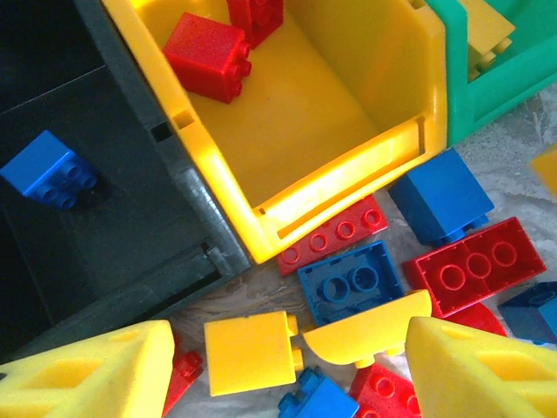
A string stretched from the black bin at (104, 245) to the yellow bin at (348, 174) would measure 142 mm.
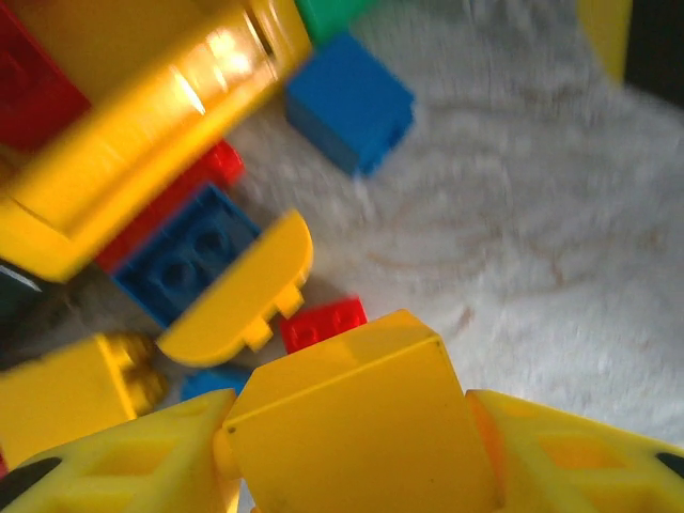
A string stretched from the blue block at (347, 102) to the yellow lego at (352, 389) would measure 111 mm.
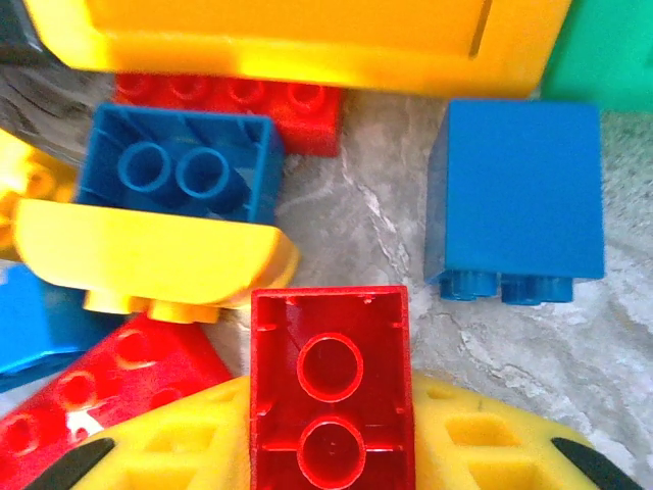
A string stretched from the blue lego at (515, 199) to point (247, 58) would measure 69 mm.
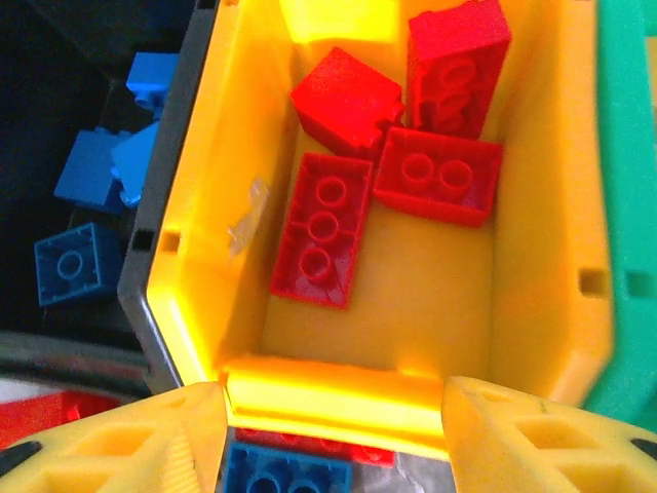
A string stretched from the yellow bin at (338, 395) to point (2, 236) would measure 171 mm.
